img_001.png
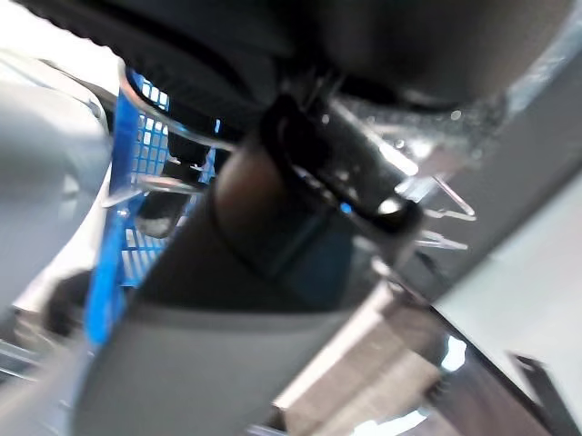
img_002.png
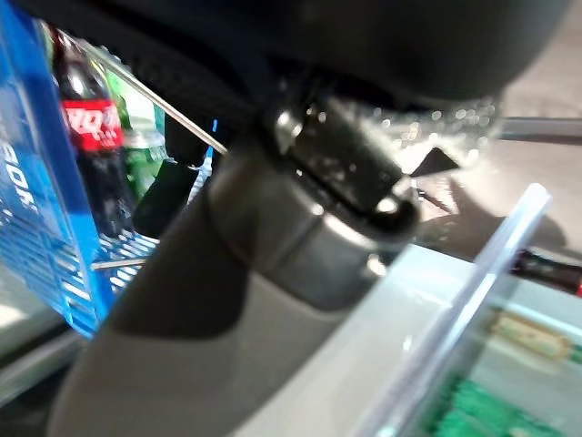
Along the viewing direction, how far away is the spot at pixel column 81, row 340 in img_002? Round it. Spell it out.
Seventeen inches.
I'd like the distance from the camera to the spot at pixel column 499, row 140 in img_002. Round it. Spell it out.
Thirty-three inches.
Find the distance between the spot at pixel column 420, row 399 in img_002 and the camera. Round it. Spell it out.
Thirteen inches.
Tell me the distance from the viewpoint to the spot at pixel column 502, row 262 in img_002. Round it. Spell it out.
Eighteen inches.
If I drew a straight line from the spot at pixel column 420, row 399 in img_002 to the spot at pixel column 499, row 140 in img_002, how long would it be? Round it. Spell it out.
Thirty-three inches.
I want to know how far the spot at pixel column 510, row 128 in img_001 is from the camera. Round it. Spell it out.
Seventeen inches.
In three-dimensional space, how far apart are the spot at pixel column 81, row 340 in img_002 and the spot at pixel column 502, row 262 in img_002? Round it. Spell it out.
Twenty-eight inches.
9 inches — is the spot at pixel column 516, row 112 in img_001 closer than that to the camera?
No.
